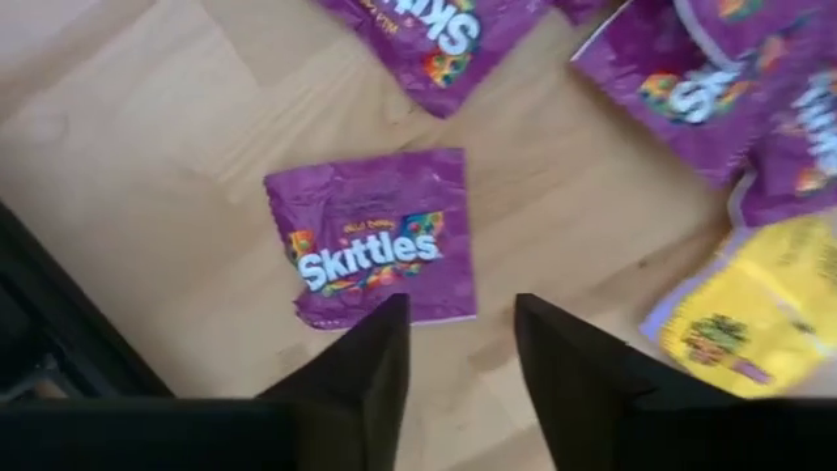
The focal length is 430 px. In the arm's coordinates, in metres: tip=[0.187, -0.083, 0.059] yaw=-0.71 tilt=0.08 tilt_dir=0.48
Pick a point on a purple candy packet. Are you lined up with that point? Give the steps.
Purple candy packet: at (704, 105)
Where the gripper would land: (442, 241)
Error right in the image ≈ 0.090 m
Error up in the image ≈ 0.053 m
Image right, in the arm's axes = (cos(yaw), sin(yaw)) = (cos(-0.71), sin(-0.71)) = (0.758, -0.652)
Image up, in the arm's axes = (-sin(yaw), cos(yaw)) = (0.652, 0.758)
Move = error right × image right + error up × image up = 0.090 × (0.758, -0.652) + 0.053 × (0.652, 0.758) = (0.103, -0.019) m
Target = tip + move = (0.187, -0.083) + (0.103, -0.019) = (0.290, -0.102) m
Distance to move = √(0.103² + (-0.019)²) = 0.105 m
Lined up (within 0.02 m)? 0.105 ≥ 0.02, so no
